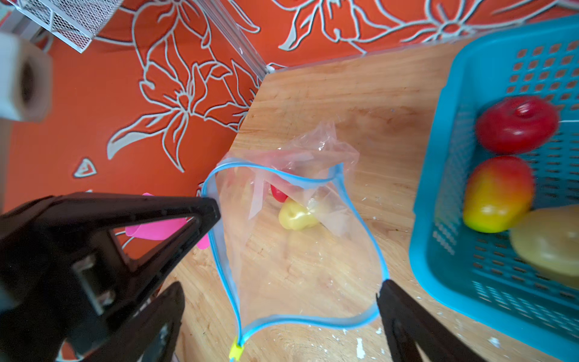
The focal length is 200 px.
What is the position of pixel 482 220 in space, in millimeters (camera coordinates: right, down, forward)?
(216, 47, 218)

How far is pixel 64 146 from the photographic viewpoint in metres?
0.412

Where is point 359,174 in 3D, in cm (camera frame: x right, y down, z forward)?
(13.5, 0.0, 35.4)

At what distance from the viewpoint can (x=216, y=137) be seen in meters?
0.647

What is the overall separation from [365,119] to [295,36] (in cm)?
30.8

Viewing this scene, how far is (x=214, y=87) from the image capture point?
61.4cm

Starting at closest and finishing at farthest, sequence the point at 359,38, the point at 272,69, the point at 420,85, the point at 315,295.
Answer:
the point at 315,295, the point at 420,85, the point at 359,38, the point at 272,69

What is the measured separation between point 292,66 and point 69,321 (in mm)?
660

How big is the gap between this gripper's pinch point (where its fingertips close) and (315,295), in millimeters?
262

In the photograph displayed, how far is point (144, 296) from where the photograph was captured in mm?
114

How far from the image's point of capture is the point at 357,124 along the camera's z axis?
15.58 inches

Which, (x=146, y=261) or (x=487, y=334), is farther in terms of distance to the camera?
(x=487, y=334)

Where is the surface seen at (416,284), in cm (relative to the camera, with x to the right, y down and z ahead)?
(16.8, 13.0, 25.5)

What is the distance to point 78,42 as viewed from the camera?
0.375 meters

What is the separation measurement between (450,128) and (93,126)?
62.6 centimetres

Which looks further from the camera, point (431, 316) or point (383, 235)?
point (383, 235)

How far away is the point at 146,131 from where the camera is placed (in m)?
0.509

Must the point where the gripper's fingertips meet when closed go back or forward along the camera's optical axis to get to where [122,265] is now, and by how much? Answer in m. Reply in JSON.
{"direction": "forward", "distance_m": 0.020}

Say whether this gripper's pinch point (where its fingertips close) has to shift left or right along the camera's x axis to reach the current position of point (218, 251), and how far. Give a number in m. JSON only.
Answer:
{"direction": "left", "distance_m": 0.048}

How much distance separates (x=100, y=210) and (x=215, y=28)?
2.096 ft

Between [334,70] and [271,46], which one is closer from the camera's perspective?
[334,70]

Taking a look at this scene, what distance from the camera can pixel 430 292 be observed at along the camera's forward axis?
0.166m

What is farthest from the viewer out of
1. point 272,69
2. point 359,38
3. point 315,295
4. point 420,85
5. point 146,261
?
point 272,69

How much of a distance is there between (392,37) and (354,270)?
43.7cm

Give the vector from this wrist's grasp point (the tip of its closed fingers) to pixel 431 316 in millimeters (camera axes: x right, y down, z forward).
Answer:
(52, -4, -24)

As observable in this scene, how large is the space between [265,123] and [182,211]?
470 millimetres

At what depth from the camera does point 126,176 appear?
19.54 inches
